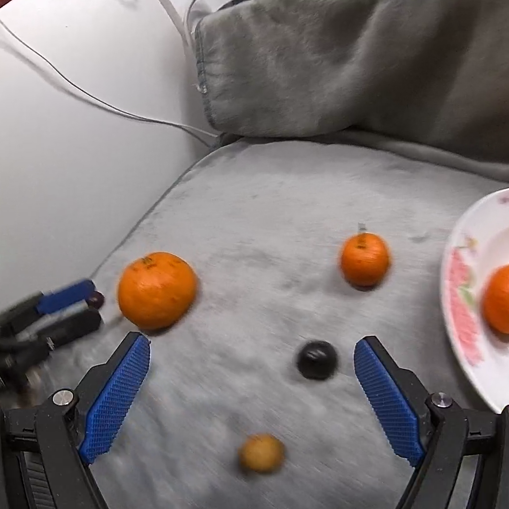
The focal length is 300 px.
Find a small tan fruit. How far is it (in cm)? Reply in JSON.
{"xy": [262, 453], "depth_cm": 13.4}
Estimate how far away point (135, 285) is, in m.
0.225
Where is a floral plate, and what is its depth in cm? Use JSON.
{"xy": [465, 319], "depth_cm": 12.9}
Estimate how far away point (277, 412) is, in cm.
16.5
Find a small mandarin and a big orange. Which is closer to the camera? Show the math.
Small mandarin: pixel (364, 259), depth: about 18.2 cm
Big orange: pixel (156, 290), depth: about 22.4 cm
Comparison: 18.2 < 22.4
Closer to the camera: small mandarin
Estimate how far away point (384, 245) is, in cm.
18.4
